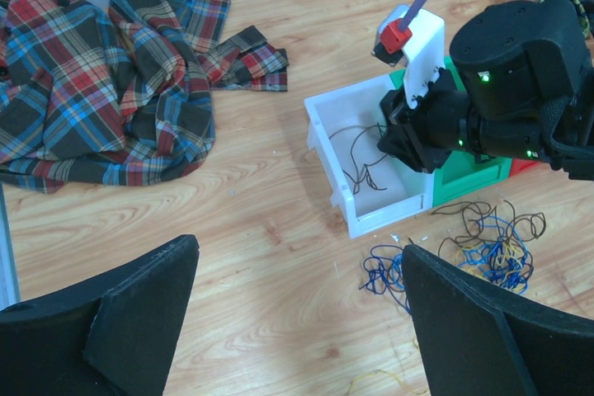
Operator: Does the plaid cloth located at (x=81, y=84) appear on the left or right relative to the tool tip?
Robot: left
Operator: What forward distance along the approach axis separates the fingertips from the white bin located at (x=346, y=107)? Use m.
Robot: 0.333
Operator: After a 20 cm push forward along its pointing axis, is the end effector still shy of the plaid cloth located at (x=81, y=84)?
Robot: yes
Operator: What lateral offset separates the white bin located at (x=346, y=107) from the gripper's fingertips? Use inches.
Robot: right by 2.3
